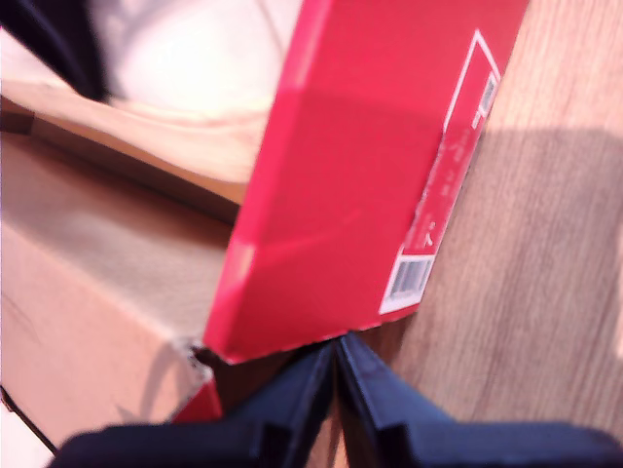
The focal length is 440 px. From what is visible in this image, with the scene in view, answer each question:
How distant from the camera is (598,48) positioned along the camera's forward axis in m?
0.147

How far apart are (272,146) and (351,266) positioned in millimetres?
43

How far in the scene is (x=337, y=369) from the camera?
117 millimetres

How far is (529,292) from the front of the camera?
6.13 inches

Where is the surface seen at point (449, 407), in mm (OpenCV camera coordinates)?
(48, 62, 168)

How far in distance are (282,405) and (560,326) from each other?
11.0 cm

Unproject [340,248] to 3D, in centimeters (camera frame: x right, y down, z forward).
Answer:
(0.4, 0.1, 10.3)

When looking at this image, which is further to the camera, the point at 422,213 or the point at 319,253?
the point at 422,213

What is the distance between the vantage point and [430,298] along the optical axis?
174 mm

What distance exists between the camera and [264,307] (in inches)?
3.46

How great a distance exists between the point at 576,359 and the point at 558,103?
0.286 feet

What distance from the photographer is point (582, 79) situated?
5.88 inches

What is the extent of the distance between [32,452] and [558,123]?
1.113 ft

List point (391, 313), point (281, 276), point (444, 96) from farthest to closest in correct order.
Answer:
point (391, 313) > point (444, 96) > point (281, 276)

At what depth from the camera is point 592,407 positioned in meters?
0.145

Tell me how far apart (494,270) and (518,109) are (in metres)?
0.059

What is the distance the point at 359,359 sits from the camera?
0.345 feet

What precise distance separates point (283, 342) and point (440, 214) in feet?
0.254

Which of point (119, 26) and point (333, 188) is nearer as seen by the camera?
point (333, 188)

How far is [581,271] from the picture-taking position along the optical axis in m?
0.148

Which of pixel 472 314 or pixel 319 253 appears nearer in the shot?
pixel 319 253

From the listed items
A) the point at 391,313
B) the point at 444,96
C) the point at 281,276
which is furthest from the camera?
the point at 391,313

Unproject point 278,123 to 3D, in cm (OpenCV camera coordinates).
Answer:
(-0.8, -2.1, 7.7)
